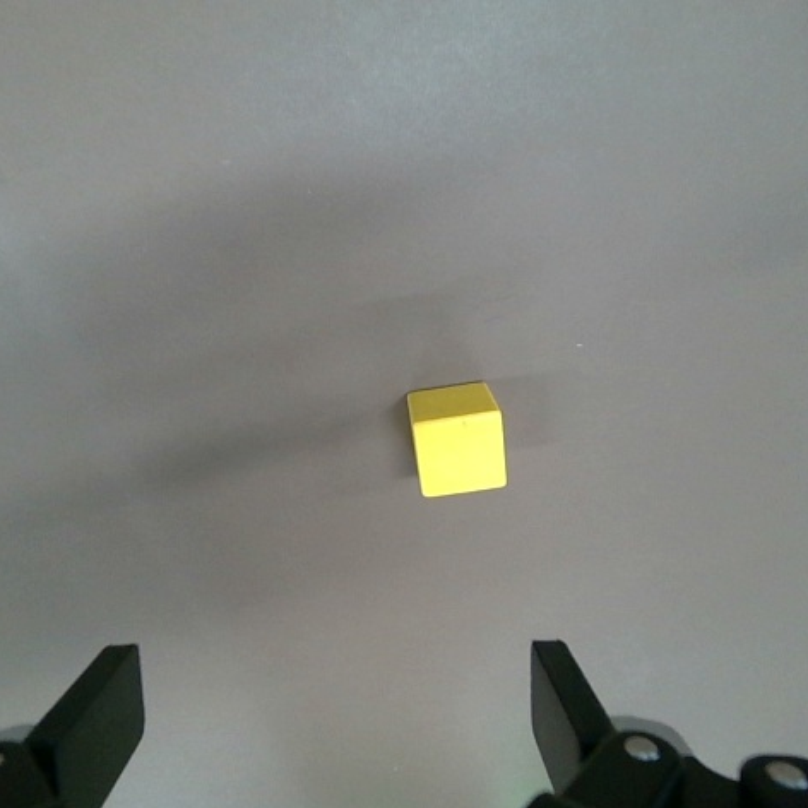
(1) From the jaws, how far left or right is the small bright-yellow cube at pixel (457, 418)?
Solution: 2.2 in to the right
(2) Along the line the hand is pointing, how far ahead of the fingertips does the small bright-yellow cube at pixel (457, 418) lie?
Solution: Around 8.3 in
